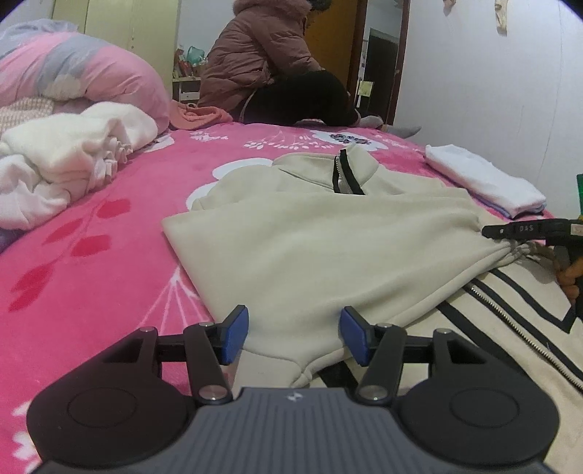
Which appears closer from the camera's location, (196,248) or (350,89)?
(196,248)

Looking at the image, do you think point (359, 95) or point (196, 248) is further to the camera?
point (359, 95)

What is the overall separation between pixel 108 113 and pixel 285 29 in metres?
0.654

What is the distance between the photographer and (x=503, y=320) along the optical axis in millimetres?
165

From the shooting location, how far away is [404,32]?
1460 mm

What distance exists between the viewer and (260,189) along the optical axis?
28.8 centimetres

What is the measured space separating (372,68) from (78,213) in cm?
344.3

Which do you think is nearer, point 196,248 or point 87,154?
point 196,248

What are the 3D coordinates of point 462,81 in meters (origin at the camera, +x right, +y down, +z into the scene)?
(1.044, -1.036, 1.191)

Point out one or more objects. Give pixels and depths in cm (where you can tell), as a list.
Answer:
- pink flowered bed (90, 278): 18.1 cm
- zipper (510, 320): 16.3 cm
- cream sweatshirt (328, 248): 20.2 cm
- pink duvet (73, 81)
- person (270, 69): 77.9 cm

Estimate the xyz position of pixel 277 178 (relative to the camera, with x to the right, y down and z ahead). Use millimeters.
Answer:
(-19, -86, 319)

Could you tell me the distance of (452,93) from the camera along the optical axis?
1.303m

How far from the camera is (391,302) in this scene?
0.532ft

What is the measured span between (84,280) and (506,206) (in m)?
0.639

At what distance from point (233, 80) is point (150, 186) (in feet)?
2.045

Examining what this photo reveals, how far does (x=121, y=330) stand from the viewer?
14.7 cm

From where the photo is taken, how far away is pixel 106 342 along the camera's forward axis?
13.5 centimetres

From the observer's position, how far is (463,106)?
125.1 centimetres
